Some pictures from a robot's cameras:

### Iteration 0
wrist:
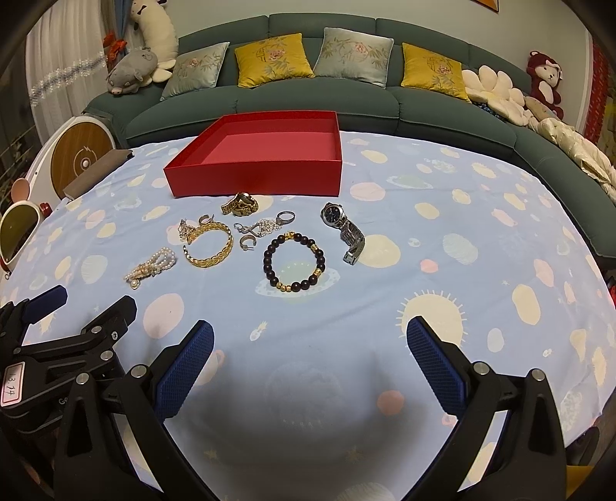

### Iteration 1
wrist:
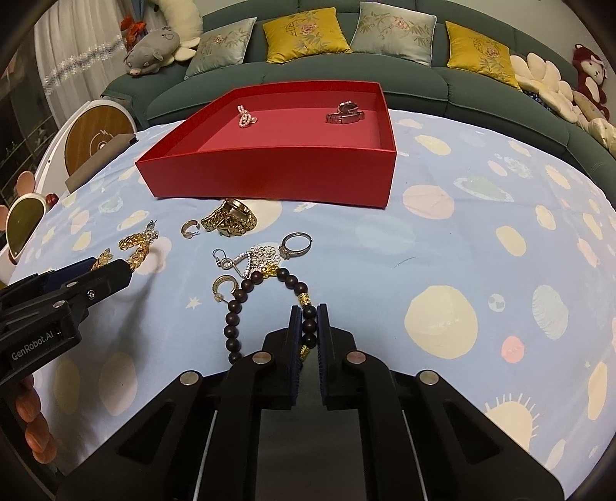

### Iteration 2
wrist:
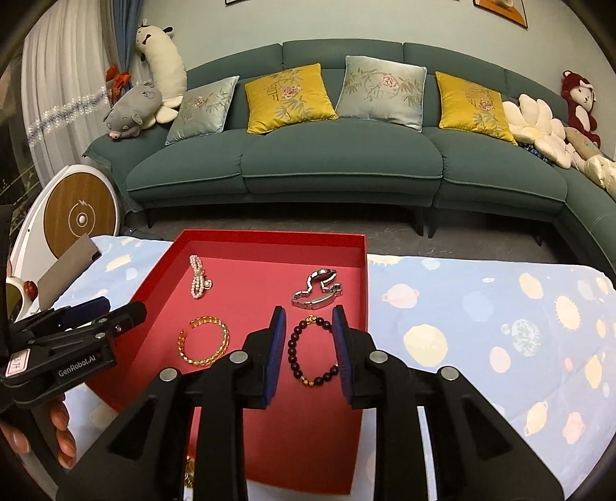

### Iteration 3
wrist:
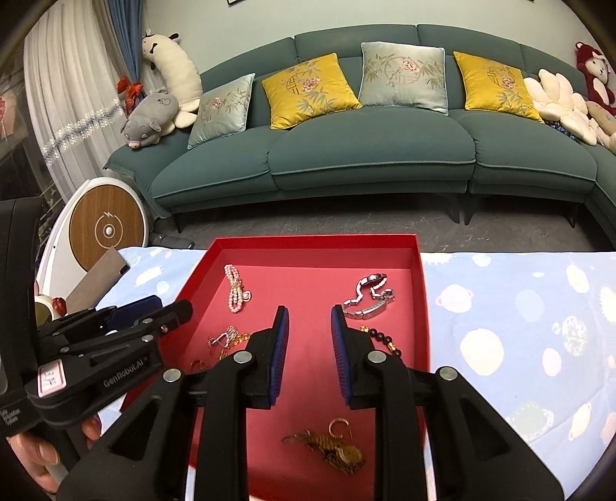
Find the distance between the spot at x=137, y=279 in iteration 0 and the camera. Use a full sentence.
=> The distance from the camera to the spot at x=137, y=279 in iteration 0 is 0.206m.
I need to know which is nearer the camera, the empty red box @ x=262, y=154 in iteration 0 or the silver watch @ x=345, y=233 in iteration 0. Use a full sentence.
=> Out of the empty red box @ x=262, y=154 in iteration 0 and the silver watch @ x=345, y=233 in iteration 0, closest to the camera is the silver watch.
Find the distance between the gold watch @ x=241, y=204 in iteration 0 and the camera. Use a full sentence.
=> Relative to the camera, the gold watch @ x=241, y=204 in iteration 0 sits at a depth of 0.271m.
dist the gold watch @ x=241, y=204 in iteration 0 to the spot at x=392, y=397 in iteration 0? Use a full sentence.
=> The actual distance between the gold watch @ x=241, y=204 in iteration 0 and the spot at x=392, y=397 in iteration 0 is close to 0.249m.
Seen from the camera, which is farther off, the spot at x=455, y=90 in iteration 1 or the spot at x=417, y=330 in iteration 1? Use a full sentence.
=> Between the spot at x=455, y=90 in iteration 1 and the spot at x=417, y=330 in iteration 1, the object deeper in the scene is the spot at x=455, y=90 in iteration 1.
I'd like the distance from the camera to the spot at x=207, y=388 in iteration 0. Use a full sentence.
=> The spot at x=207, y=388 in iteration 0 appears at a camera distance of 0.141m.
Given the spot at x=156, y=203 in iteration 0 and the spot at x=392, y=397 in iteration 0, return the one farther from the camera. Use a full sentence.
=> Ranking the spot at x=156, y=203 in iteration 0 and the spot at x=392, y=397 in iteration 0 by depth, the farther comes out as the spot at x=156, y=203 in iteration 0.
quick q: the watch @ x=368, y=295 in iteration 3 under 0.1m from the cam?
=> no
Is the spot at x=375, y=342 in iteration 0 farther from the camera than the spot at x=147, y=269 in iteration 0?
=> no
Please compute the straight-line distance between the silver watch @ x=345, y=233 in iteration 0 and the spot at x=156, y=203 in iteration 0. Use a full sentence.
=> The distance from the silver watch @ x=345, y=233 in iteration 0 to the spot at x=156, y=203 in iteration 0 is 0.279m.
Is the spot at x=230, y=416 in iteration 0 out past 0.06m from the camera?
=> yes
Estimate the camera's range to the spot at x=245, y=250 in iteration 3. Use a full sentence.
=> The distance from the camera to the spot at x=245, y=250 in iteration 3 is 0.289m.
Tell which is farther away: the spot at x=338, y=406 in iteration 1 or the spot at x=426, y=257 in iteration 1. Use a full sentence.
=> Given the spot at x=338, y=406 in iteration 1 and the spot at x=426, y=257 in iteration 1, the farther one from the lens is the spot at x=426, y=257 in iteration 1.
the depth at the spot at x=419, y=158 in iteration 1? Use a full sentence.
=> The z-distance from the camera to the spot at x=419, y=158 in iteration 1 is 0.219m.
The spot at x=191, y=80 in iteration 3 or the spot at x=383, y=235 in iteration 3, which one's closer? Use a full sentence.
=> Of the spot at x=383, y=235 in iteration 3 and the spot at x=191, y=80 in iteration 3, the one in front from the camera's view is the spot at x=383, y=235 in iteration 3.
